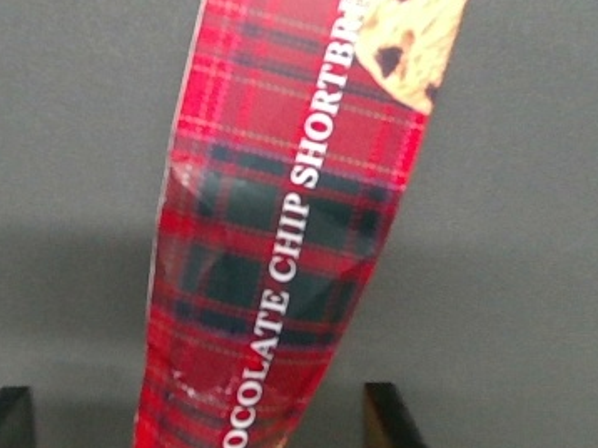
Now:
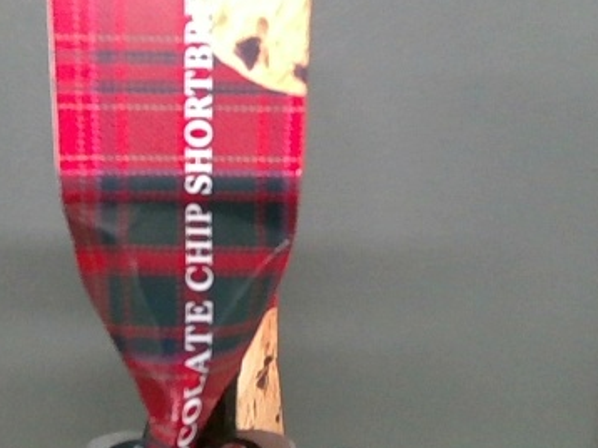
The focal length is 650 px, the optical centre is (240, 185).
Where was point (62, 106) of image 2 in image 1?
moved
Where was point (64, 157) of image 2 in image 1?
moved
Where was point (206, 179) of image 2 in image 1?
moved
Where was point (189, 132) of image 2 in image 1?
moved
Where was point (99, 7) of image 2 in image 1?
moved
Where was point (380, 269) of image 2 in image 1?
[485, 244]
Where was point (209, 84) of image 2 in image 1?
moved
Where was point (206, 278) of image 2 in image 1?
moved
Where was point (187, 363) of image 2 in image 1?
moved
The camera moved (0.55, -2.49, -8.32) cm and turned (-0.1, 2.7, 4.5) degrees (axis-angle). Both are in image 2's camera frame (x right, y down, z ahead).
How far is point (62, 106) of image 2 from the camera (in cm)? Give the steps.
Same point in image 1: it moved, so can't triangulate
Depth by eye ≈ 9.3 cm
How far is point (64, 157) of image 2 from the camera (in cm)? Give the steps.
Same point in image 1: it moved, so can't triangulate
Depth by eye ≈ 9.4 cm
